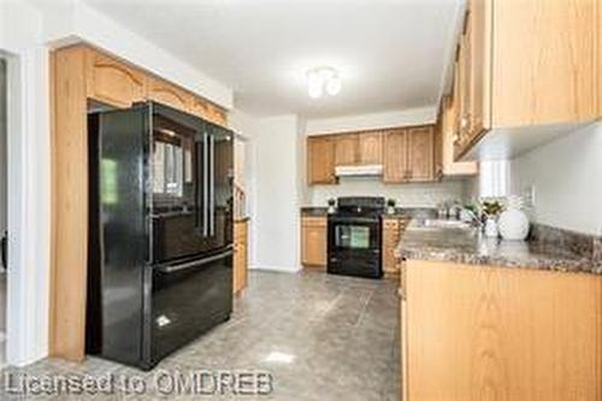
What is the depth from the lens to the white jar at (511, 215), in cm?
193.0
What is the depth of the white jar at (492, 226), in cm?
214.4
